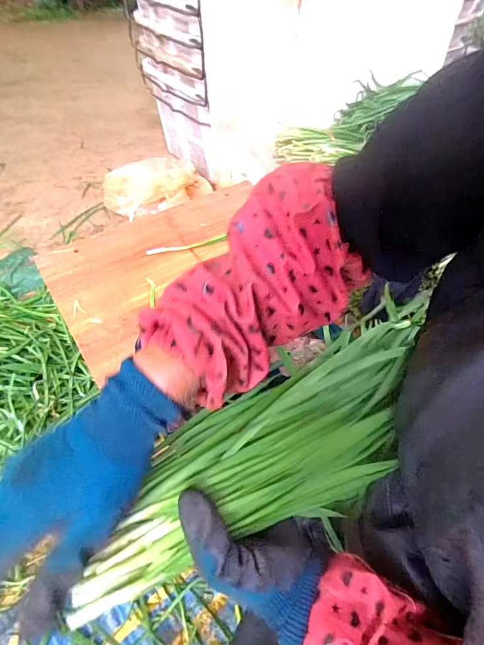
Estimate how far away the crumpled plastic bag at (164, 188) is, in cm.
130.7
